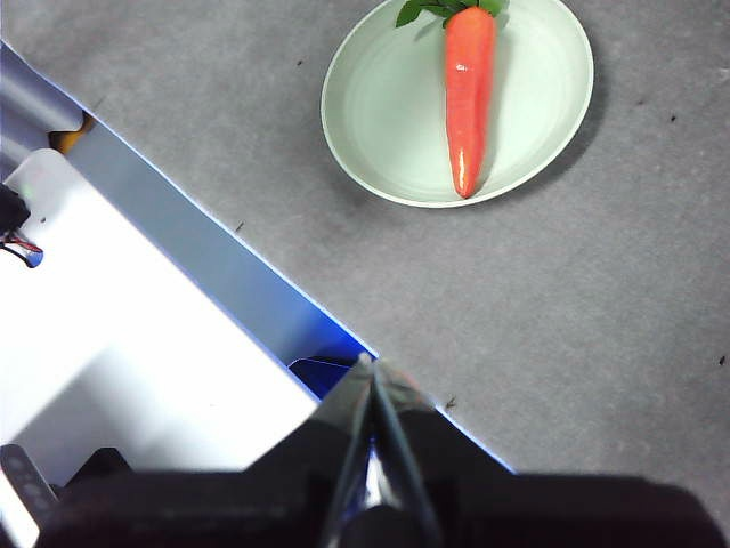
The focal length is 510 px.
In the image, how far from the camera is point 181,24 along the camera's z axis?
0.507 meters

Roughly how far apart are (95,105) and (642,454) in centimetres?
54.4

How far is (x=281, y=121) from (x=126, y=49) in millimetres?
207

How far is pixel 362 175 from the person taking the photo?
39.2cm

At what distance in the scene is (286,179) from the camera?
42.1 centimetres

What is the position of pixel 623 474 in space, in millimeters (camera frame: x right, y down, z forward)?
(144, 117, 299)

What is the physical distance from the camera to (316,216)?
40.4 cm

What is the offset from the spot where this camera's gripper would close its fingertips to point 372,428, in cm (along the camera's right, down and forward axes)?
(0.0, 0.9, -1.7)

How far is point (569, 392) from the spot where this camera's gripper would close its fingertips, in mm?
226

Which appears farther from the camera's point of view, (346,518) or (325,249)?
(325,249)

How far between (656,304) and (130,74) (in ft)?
1.637

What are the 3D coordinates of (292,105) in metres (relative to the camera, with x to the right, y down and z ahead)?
(-0.070, -0.143, 0.442)

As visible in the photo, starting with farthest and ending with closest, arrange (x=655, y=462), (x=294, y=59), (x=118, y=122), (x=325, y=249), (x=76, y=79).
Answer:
(x=76, y=79) → (x=118, y=122) → (x=294, y=59) → (x=325, y=249) → (x=655, y=462)

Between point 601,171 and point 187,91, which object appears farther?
point 187,91

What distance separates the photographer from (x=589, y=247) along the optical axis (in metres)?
0.342

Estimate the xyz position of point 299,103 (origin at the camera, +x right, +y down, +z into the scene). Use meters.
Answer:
(-0.064, -0.145, 0.441)

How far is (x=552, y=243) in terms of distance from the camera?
349mm

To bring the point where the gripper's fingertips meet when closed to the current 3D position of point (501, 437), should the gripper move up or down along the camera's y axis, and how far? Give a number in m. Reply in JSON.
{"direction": "down", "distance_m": 0.077}

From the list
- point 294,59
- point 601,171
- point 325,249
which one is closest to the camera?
point 601,171

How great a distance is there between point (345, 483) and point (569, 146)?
0.339 meters

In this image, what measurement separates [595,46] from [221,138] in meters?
0.310

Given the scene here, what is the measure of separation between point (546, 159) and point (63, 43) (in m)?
0.514

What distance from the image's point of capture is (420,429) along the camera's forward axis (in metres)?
0.093

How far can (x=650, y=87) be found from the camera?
363 millimetres

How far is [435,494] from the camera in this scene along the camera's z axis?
0.228ft

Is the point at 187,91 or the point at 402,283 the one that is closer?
the point at 402,283

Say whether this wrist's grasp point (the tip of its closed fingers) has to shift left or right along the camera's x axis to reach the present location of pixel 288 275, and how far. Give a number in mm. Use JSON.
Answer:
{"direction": "left", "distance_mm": 66}
